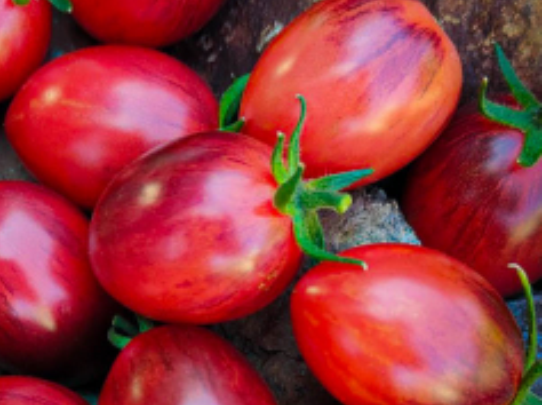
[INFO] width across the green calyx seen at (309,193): 1.6 cm
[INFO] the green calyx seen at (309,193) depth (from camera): 22.0 cm
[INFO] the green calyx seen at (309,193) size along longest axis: 2.7 cm
